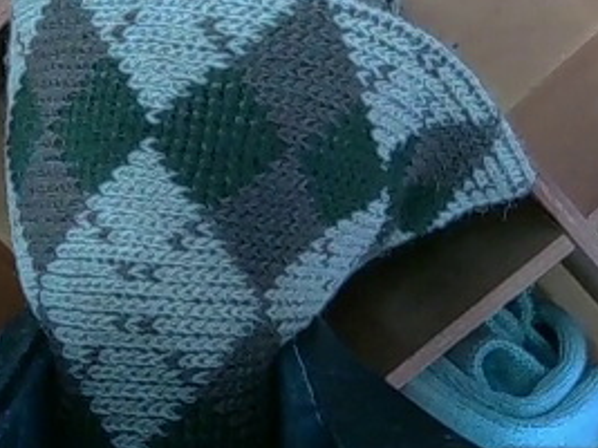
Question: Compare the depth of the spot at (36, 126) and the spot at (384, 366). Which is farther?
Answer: the spot at (384, 366)

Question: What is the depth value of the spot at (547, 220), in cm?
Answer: approximately 14.4 centimeters

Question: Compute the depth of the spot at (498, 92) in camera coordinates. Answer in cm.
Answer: approximately 17.8 centimeters

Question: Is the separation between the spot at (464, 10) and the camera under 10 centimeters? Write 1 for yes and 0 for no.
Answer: 0

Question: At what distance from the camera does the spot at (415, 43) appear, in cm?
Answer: approximately 10.4 centimeters

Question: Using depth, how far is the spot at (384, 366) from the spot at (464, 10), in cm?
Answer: approximately 7.1 centimeters

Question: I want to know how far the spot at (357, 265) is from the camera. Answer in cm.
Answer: approximately 10.9 centimeters

